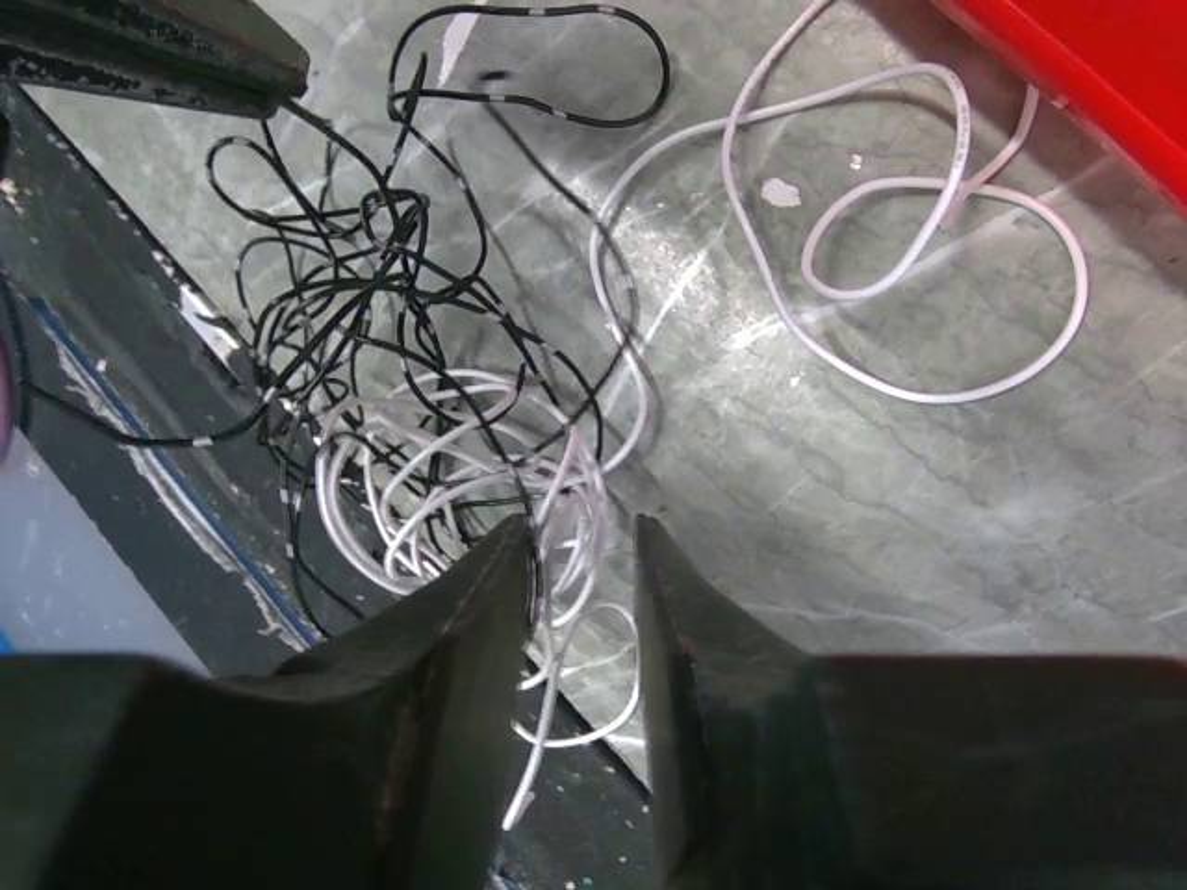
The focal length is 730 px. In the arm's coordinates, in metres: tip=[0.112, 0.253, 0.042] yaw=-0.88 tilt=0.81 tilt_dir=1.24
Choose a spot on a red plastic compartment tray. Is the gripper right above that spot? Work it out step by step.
Red plastic compartment tray: pixel (1110, 56)
Going straight down, the gripper lands at: (646, 496)
Error right in the image: about 0.082 m
Error up in the image: about 0.077 m
Image right, in the arm's axes = (cos(yaw), sin(yaw)) = (cos(-0.88), sin(-0.88)) = (0.637, -0.771)
Image up, in the arm's axes = (-sin(yaw), cos(yaw)) = (0.771, 0.637)
Move = error right * image right + error up * image up = 0.082 * (0.637, -0.771) + 0.077 * (0.771, 0.637) = (0.112, -0.014) m
Goal = tip + move = (0.112, 0.253) + (0.112, -0.014) = (0.224, 0.239) m
Distance to move = sqrt(0.112^2 + (-0.014)^2) = 0.113 m
Lined up (within 0.02 m)? 0.113 >= 0.02, so no
